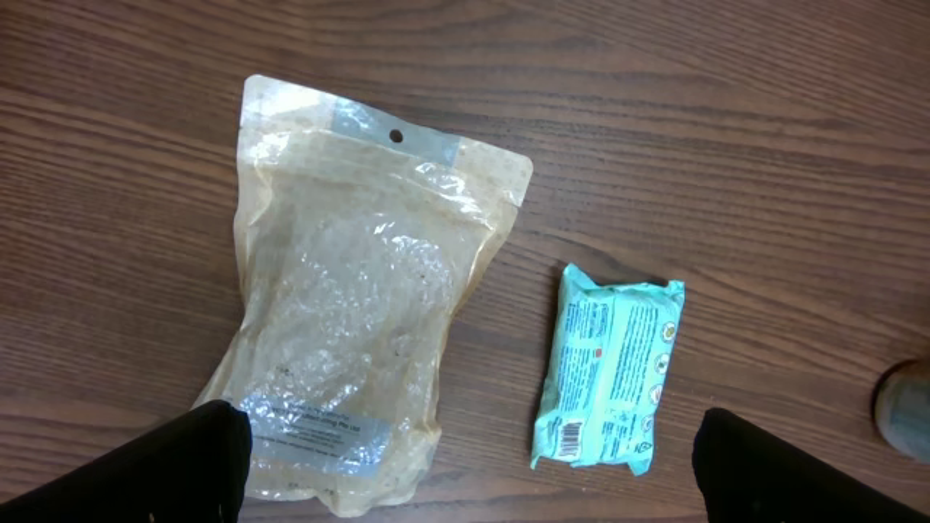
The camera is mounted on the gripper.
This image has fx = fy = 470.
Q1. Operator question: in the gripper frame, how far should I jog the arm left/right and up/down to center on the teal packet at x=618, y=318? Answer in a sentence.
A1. You'd move 8.9cm to the right and 7.8cm down.

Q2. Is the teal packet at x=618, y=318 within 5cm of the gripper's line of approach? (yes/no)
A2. No

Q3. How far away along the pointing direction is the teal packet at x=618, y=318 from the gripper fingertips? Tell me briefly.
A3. 16.2cm along the approach axis.

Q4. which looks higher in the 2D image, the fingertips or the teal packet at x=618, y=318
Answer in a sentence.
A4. In the 2D image, the teal packet at x=618, y=318 appears higher than the fingertips.

